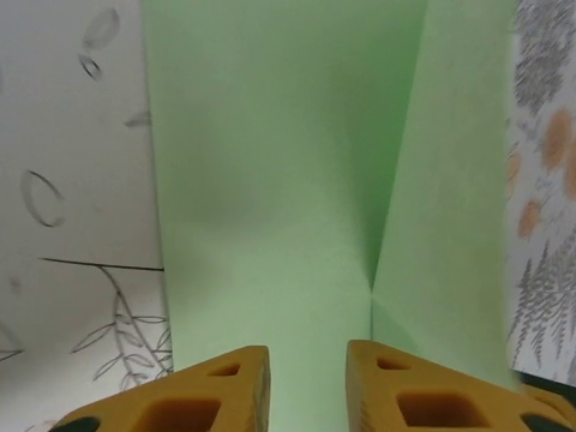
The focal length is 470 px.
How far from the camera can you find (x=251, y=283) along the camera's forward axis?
121 mm

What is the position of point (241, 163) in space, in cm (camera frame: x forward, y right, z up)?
(10.9, -1.1, 1.2)

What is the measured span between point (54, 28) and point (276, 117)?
5.0 centimetres

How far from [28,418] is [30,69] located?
0.218ft

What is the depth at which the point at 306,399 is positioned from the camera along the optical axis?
5.87 inches

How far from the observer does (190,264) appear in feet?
0.354

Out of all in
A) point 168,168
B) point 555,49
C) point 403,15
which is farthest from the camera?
point 555,49

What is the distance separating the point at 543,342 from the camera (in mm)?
282

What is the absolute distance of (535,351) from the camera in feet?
0.912

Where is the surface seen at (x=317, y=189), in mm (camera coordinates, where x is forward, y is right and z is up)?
(126, 8, 7)

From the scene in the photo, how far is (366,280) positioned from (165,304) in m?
0.069

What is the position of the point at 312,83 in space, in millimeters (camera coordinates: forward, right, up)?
(115, 6, 33)

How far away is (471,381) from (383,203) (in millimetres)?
79

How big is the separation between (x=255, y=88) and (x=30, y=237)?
54 mm

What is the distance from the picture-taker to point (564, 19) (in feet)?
0.624

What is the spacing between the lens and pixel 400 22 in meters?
0.128

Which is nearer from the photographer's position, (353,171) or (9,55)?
(9,55)

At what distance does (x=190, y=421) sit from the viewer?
74 mm

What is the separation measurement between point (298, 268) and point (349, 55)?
0.058m

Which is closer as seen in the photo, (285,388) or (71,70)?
(71,70)

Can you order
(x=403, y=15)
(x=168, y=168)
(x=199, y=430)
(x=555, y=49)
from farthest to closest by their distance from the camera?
(x=555, y=49) > (x=403, y=15) > (x=168, y=168) > (x=199, y=430)

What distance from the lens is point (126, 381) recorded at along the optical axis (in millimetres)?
106

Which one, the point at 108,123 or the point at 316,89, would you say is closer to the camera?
the point at 108,123
